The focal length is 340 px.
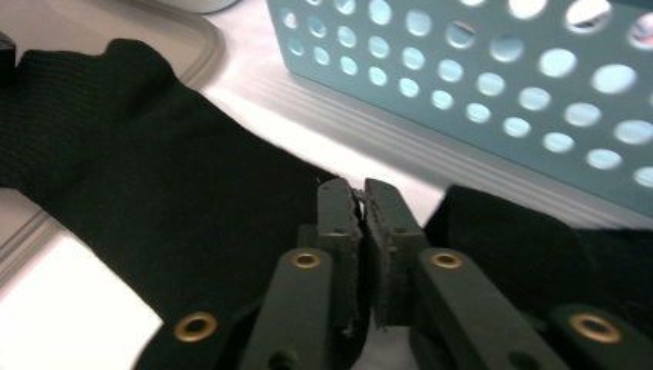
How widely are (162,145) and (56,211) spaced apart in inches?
1.98

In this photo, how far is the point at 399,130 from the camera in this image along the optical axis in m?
0.159

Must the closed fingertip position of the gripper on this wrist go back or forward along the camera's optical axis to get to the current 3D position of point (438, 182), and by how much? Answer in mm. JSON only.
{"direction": "forward", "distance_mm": 31}

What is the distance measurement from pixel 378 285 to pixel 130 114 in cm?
15.1

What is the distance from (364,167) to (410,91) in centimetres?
3.8

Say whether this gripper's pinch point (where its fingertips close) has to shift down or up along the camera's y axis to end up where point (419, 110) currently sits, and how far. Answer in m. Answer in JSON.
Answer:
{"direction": "up", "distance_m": 0.040}

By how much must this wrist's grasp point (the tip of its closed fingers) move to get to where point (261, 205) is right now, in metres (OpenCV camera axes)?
(-0.033, 0.001, 0.016)

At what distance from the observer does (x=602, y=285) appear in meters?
0.089

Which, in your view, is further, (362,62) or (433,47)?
(362,62)

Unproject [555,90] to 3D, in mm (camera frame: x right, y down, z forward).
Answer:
(74, -31, 107)

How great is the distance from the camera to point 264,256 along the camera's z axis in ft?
0.359

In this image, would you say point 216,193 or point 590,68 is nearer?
point 590,68

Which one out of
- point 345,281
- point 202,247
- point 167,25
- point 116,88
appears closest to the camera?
point 345,281

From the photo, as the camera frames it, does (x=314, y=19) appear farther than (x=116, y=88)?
No

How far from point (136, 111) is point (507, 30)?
0.164 m

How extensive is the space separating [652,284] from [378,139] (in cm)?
10.5

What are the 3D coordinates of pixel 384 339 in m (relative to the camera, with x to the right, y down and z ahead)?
(0.017, 0.045, 0.096)

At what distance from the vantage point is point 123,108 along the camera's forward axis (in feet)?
0.540

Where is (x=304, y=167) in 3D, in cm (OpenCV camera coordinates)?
(-0.9, -0.8, 14.5)

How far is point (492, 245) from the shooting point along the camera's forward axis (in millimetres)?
96

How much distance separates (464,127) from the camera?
14.2 centimetres

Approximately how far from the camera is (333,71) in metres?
0.162

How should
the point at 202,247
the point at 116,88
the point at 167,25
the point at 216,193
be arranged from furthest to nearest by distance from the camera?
the point at 167,25 → the point at 116,88 → the point at 216,193 → the point at 202,247

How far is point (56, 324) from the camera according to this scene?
0.126 metres

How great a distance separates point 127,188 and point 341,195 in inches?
3.75

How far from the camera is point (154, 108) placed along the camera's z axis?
16.9 cm

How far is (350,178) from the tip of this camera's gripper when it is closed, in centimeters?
3.8
